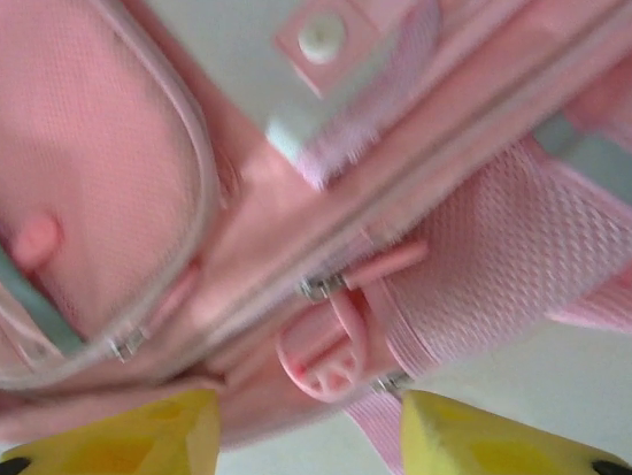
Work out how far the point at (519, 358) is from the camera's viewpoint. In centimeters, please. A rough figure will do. Estimated at 19 cm.
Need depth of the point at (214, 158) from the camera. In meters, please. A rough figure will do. The depth is 0.15 m.
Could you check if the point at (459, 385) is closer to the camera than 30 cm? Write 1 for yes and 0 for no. 1
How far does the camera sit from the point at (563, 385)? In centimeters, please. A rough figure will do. I'd estimate 19 cm.
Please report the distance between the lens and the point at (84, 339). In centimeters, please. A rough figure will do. Maybe 16 cm.
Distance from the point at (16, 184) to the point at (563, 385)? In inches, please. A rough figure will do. Somewhere around 9 in.
